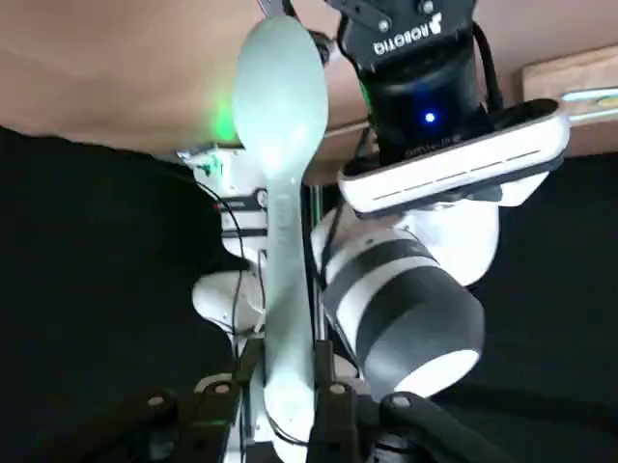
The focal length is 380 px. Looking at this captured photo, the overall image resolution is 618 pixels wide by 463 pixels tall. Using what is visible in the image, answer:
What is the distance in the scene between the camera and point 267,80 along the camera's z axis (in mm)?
157

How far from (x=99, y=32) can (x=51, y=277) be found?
1.621 feet

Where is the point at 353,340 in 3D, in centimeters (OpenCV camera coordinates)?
(3.1, 7.4, 26.9)

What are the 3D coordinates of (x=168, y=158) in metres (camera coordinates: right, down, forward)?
(-0.344, -0.190, 0.905)

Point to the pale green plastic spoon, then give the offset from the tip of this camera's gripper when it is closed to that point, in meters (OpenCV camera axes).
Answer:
(282, 125), offset (-0.003, -0.097, 0.000)

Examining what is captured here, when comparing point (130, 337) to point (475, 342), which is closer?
point (475, 342)

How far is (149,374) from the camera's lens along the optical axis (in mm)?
814

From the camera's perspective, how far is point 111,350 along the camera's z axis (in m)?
0.755

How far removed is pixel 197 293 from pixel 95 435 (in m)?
0.779

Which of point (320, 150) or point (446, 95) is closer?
point (446, 95)

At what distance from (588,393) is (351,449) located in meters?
1.384

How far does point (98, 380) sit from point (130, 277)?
210mm

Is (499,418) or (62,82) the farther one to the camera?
(499,418)

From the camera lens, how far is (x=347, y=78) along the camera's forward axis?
502 millimetres

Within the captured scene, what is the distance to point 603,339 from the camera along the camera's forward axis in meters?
1.081

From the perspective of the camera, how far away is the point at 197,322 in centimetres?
92.2

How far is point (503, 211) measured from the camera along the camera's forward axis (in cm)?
118.2

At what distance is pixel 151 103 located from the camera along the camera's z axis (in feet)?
1.835
